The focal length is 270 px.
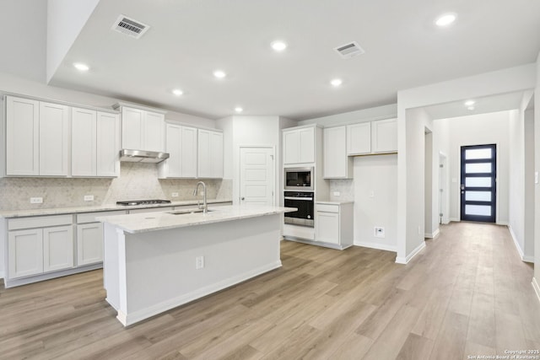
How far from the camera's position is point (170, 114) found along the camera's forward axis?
5336 millimetres

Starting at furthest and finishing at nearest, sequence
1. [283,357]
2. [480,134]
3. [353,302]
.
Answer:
[480,134] → [353,302] → [283,357]

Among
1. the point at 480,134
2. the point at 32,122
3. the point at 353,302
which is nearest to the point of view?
the point at 353,302

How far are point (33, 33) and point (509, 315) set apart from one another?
249 inches

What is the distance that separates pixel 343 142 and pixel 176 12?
12.4ft

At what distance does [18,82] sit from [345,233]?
549 centimetres

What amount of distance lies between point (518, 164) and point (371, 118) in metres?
3.08

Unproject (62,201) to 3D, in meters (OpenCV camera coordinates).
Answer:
(-3.03, 0.31, 3.98)

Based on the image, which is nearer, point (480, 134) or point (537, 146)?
point (537, 146)

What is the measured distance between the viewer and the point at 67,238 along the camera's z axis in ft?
11.7

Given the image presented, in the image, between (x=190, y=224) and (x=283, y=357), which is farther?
(x=190, y=224)

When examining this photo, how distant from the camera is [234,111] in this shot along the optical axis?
17.8 ft

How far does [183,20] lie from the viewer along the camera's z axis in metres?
2.36

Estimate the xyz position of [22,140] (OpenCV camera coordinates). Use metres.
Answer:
(-3.13, -0.50, 3.45)

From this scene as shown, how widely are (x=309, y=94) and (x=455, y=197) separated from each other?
693 cm

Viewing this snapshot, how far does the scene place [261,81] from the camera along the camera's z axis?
3791 millimetres

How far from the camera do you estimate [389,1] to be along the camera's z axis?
2092 millimetres

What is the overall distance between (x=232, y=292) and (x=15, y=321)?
6.47ft

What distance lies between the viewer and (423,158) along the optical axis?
511 centimetres

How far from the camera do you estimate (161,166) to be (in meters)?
5.03

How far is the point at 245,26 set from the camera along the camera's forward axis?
2.44m

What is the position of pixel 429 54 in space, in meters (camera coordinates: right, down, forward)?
(1.71, -1.35, 2.94)
